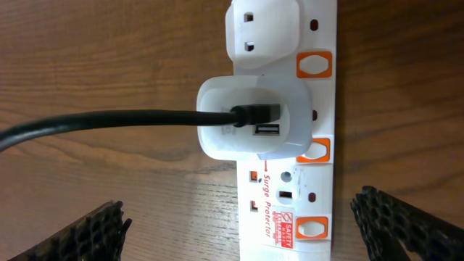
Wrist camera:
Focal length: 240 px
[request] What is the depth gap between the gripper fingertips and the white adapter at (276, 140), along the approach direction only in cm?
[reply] 3.9 centimeters
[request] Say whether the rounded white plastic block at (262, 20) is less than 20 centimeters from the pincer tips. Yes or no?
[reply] Yes
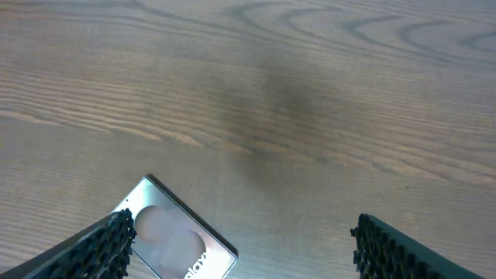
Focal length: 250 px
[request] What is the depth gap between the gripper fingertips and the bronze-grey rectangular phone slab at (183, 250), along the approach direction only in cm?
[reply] 14.6 centimeters
